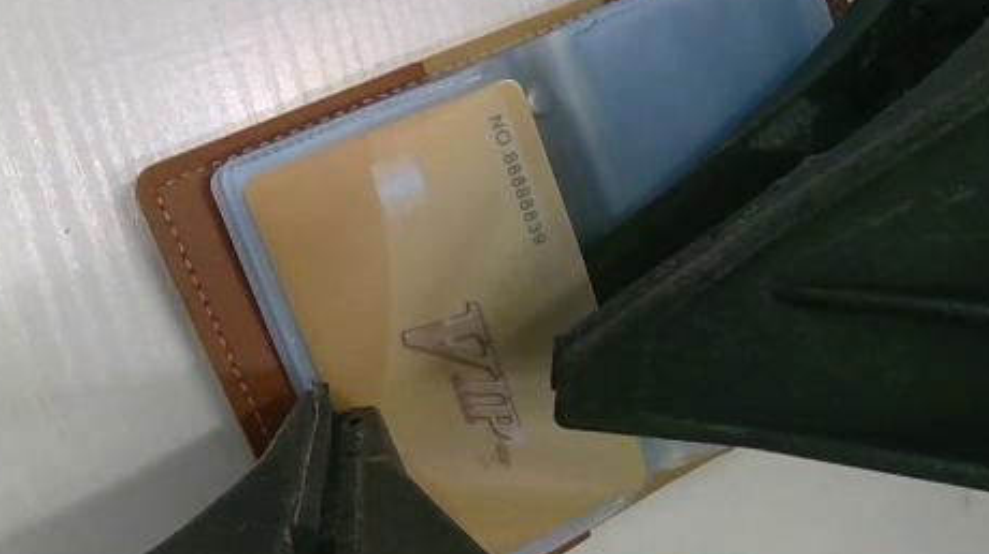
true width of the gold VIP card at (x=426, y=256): 53 millimeters
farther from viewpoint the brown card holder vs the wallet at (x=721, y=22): the wallet
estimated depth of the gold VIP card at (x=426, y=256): 152 millimeters
